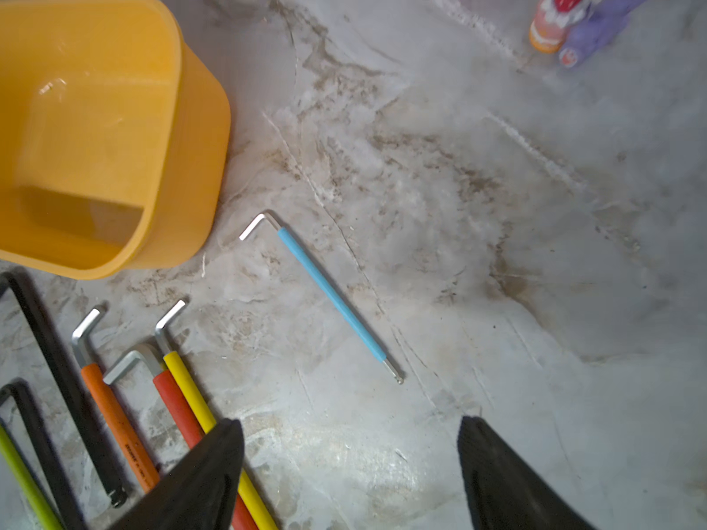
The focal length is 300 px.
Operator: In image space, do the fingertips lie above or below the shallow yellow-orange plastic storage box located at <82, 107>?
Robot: below
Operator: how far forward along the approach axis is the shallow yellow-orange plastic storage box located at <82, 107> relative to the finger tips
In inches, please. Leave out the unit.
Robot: 9.1
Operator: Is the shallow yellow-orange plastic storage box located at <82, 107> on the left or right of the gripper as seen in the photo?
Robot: left
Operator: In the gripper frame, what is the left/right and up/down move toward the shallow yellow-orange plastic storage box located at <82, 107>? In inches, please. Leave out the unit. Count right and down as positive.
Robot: [-9.6, -3.4]
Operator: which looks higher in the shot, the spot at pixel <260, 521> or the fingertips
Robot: the fingertips
